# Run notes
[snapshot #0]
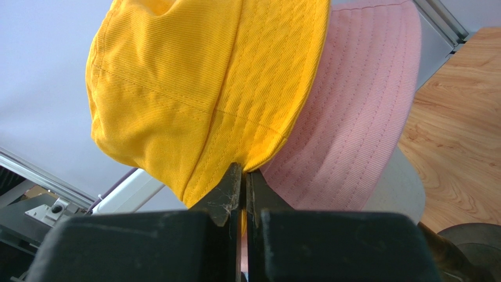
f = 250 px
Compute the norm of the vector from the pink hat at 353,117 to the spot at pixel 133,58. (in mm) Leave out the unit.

118

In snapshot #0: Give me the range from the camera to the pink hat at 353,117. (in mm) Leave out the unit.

124

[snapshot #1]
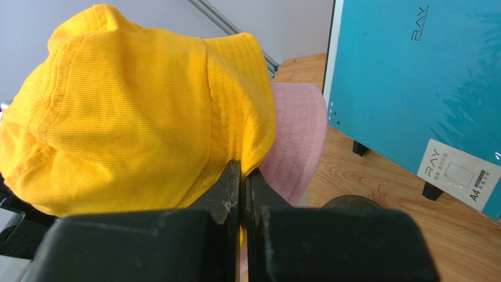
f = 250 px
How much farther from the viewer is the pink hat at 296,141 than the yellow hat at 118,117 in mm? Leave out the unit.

21

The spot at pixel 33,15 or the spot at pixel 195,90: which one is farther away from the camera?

spot at pixel 33,15

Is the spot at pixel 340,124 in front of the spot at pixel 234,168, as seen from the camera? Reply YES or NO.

NO.

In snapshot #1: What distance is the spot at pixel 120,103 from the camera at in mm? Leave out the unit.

123

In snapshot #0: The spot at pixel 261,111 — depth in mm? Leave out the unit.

127

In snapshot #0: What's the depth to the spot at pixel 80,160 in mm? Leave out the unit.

767

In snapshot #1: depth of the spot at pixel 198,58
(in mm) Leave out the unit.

138

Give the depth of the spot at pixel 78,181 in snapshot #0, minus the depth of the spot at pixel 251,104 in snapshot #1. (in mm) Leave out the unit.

668

